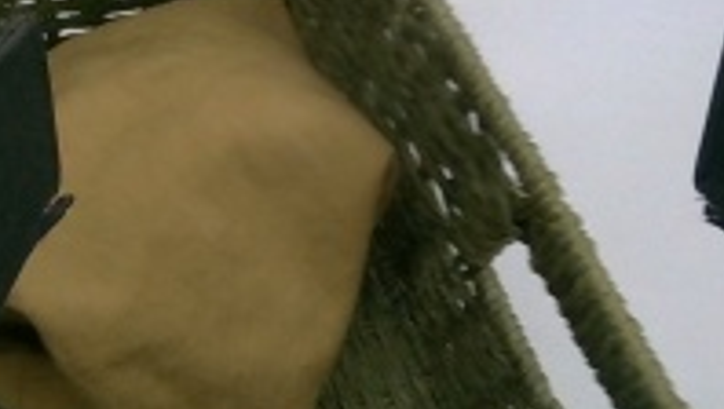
- So which is further, the tan cloth at (x=202, y=279) or the surface at (x=367, y=399)? If it isn't there, say "NOT_FOUND".
- the surface at (x=367, y=399)
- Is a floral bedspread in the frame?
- no
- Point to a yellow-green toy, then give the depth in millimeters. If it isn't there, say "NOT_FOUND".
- NOT_FOUND
